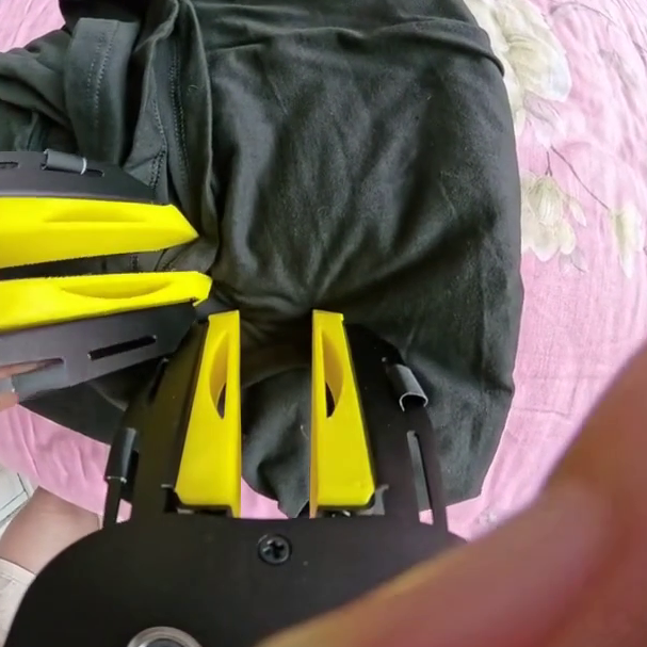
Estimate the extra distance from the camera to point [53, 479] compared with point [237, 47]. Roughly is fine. 9 cm
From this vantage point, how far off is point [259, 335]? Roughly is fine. 17 cm
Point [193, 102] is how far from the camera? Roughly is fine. 14 cm
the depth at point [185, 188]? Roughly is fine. 15 cm
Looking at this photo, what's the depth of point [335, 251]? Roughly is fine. 16 cm
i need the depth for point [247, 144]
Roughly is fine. 15 cm
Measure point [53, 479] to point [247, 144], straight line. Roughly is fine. 42 cm
